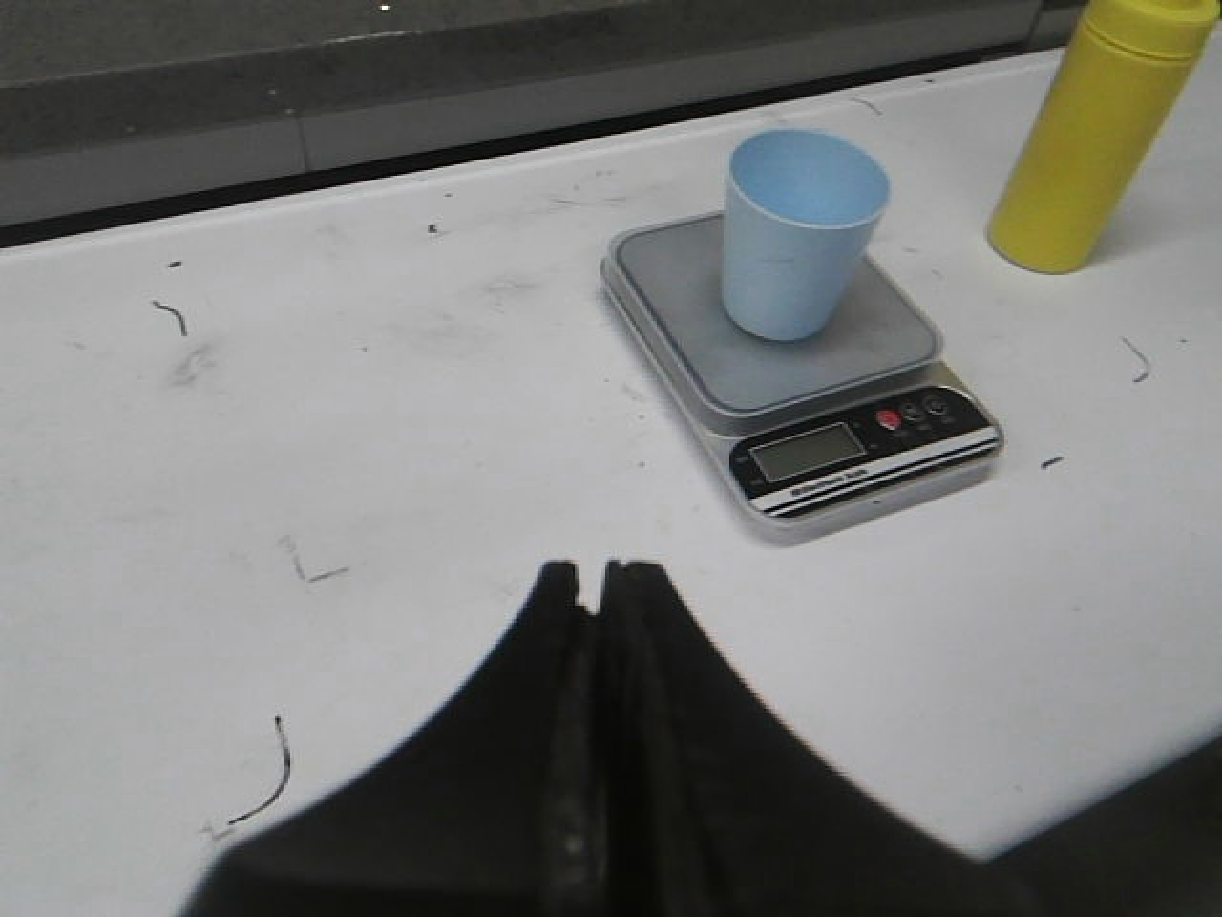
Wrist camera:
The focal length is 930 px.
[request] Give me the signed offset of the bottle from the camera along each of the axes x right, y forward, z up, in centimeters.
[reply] (26.7, 48.1, 18.7)
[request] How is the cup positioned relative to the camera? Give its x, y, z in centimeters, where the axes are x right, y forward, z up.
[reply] (9.7, 46.4, 11.1)
